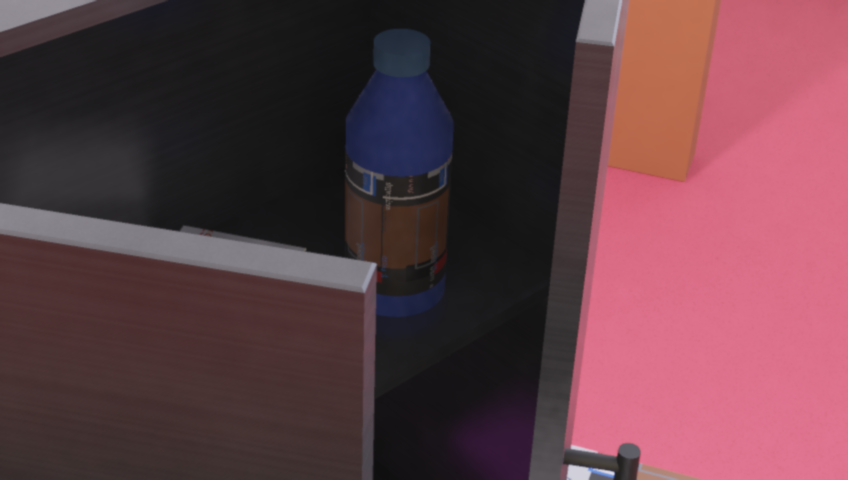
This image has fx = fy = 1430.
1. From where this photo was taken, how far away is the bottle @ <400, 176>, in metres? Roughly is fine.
Around 0.8 m.
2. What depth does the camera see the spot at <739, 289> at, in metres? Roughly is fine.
Depth: 2.3 m.
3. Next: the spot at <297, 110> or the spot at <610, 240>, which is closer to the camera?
The spot at <297, 110> is the nearer one.
